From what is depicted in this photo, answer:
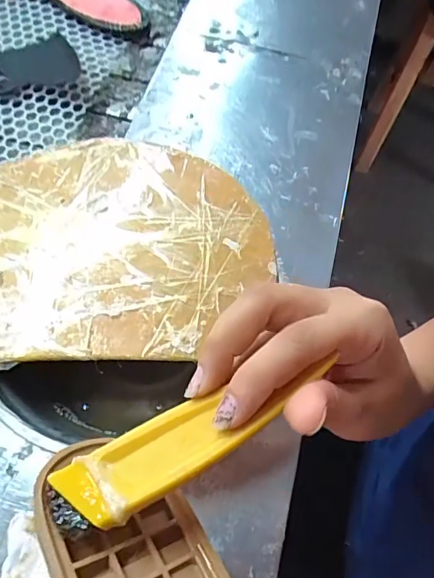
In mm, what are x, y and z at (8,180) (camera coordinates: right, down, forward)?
(-155, -79, 380)

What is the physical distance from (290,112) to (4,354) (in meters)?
0.39

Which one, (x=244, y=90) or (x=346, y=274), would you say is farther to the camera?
(x=346, y=274)

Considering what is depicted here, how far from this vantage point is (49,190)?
0.38 m

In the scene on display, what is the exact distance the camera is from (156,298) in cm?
32.9

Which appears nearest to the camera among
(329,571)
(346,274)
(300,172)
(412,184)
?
(329,571)

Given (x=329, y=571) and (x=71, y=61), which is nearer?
(x=329, y=571)

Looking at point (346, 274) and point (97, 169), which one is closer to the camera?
point (97, 169)

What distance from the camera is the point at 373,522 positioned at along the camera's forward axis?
0.34 meters

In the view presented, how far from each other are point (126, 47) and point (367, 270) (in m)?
0.95

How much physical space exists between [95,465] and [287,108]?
0.45 metres

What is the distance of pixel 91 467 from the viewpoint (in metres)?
0.18

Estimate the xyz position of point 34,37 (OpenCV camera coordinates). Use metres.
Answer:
(-0.210, -0.289, 0.610)

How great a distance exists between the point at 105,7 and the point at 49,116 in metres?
0.19

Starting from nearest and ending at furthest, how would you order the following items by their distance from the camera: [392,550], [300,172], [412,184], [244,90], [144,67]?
1. [392,550]
2. [300,172]
3. [244,90]
4. [144,67]
5. [412,184]

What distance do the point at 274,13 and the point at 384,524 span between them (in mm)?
599

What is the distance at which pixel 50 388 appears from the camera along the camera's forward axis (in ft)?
1.16

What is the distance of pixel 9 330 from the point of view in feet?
1.05

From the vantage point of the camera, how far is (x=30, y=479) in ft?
1.09

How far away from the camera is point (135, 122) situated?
52.3cm

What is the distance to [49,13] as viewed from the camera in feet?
2.04

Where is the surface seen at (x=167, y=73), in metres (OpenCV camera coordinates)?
(-0.050, -0.233, 0.550)

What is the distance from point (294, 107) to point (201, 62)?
127 mm
